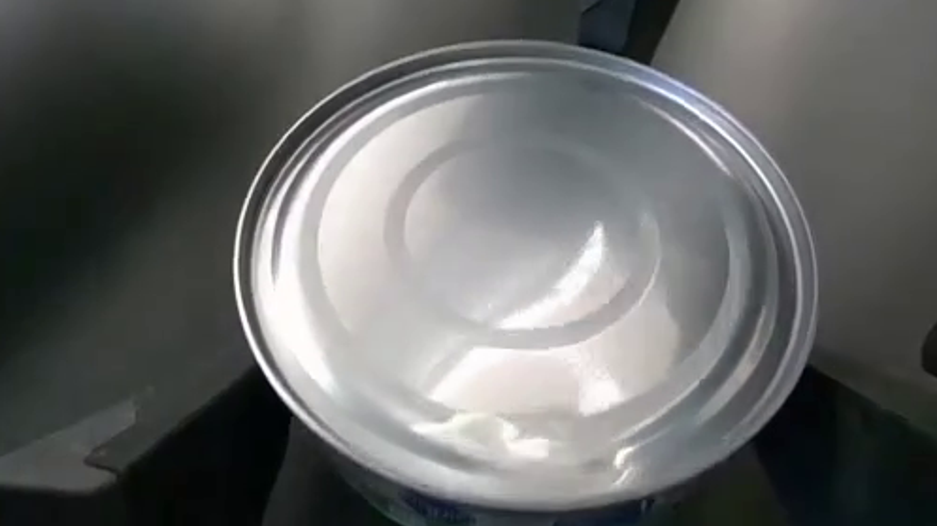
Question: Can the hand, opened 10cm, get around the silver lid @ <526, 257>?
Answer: yes

